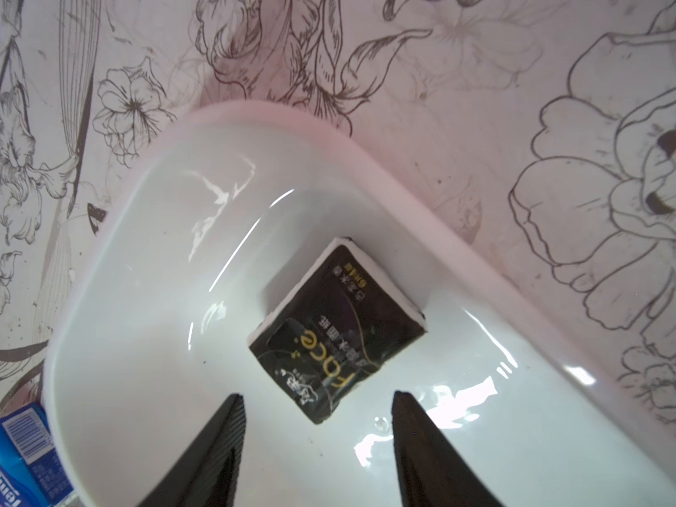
Prompt: What left/right and up/down correction puts the blue pack near (14, 474) dead ahead of the jaws (mm)?
Response: Left: 219 mm and down: 138 mm

Prompt: How far forward must the end effector still travel before its fingertips draw level with the blue pack near (14, 474) (mm)?
Response: Roughly 50 mm

